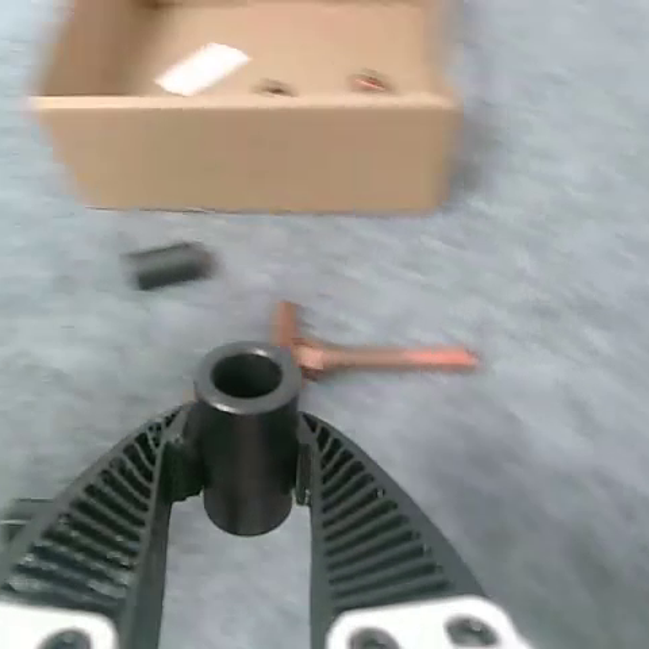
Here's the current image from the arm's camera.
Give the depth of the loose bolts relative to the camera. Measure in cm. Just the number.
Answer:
25.7
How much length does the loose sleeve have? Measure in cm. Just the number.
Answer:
3.8
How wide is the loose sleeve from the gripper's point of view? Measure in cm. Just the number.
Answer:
1.9
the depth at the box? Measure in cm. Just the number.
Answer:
27.9
